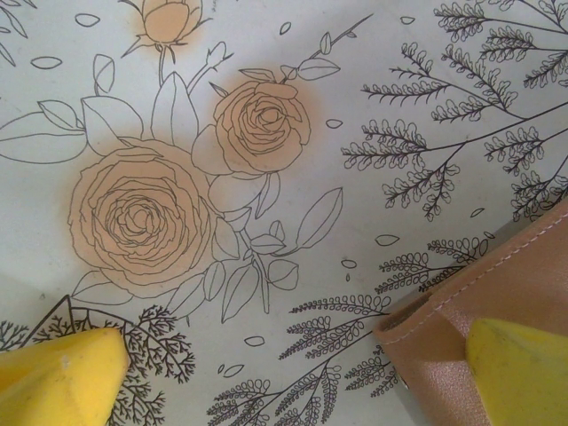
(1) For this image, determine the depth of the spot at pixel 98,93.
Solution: 9.2 cm.
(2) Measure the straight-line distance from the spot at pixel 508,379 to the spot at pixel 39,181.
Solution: 12.5 cm.
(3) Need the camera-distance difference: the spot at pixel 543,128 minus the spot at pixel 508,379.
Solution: 2.9 cm.
